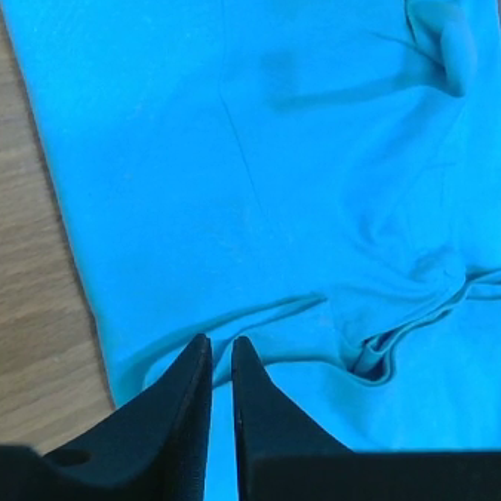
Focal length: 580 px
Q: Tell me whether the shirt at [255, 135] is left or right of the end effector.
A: Right.
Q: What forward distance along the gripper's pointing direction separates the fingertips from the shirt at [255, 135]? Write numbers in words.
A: Eleven centimetres.
